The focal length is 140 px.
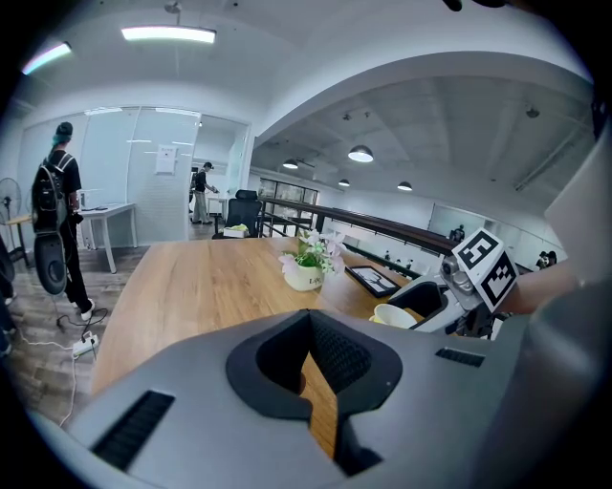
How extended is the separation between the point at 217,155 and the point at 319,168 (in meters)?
3.834

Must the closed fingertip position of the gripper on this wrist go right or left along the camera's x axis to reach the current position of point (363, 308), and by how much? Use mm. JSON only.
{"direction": "right", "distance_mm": 158}

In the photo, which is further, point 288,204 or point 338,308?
point 288,204

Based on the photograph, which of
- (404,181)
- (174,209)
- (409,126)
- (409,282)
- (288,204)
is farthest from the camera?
(404,181)

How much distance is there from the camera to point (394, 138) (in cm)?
316.4

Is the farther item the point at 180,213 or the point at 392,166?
the point at 392,166

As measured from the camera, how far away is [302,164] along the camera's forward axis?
5478 mm

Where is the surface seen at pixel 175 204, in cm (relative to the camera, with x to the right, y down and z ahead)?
(-226.3, -62.4, 194.1)

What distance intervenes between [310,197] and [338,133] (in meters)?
3.172

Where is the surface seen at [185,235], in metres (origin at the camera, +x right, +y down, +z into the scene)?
(-2.201, -0.100, 2.181)

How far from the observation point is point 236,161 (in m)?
2.709

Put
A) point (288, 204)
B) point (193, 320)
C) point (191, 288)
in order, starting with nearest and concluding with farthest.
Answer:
point (193, 320) → point (191, 288) → point (288, 204)

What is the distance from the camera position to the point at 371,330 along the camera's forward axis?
2.59 inches

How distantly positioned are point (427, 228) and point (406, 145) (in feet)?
10.196

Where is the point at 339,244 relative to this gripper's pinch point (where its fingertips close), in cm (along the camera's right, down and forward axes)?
(8.1, -4.3, 26.9)

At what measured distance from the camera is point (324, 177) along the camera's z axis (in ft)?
18.908

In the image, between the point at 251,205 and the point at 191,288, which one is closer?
the point at 191,288

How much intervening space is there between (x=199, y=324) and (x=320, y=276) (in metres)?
0.338

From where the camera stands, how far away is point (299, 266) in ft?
1.306

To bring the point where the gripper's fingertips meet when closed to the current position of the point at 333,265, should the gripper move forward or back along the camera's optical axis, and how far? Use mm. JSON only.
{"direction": "forward", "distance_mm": 250}

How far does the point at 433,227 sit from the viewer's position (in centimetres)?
458.3

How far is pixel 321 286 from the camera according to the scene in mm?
459

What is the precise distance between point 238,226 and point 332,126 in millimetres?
3783

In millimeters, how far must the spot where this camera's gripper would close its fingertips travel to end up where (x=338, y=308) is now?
297

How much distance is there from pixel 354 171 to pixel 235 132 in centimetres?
505.8

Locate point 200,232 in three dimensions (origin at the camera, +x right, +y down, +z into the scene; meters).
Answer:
(-2.451, -0.193, 2.884)

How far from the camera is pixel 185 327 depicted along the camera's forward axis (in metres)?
0.209
